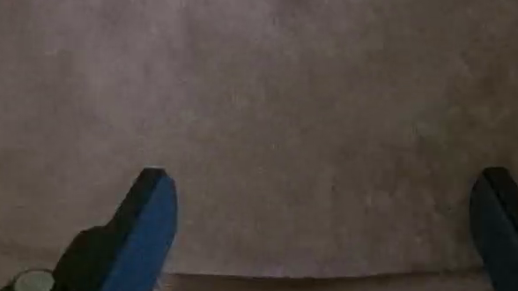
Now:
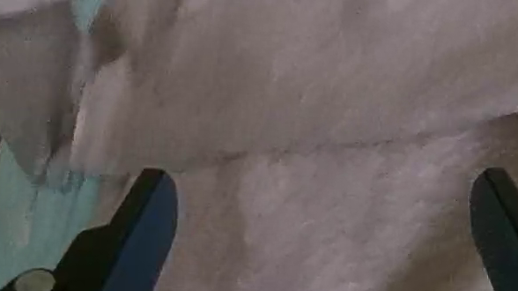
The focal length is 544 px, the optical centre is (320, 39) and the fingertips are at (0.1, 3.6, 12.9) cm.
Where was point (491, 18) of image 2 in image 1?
[208, 120]
